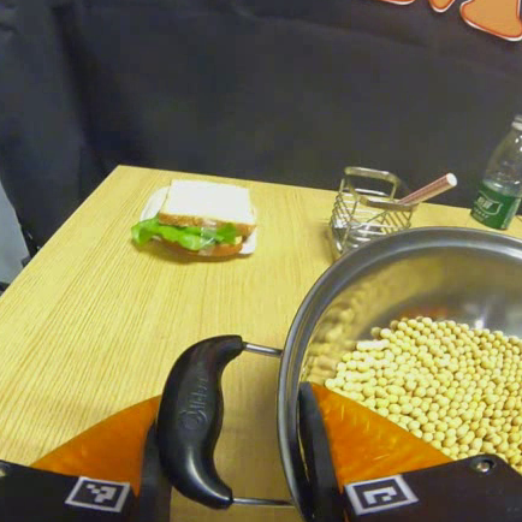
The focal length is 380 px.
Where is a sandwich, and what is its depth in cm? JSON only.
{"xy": [201, 224], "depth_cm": 40.6}
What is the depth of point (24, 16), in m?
0.560
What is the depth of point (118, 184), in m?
0.552
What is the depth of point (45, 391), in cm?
21.9
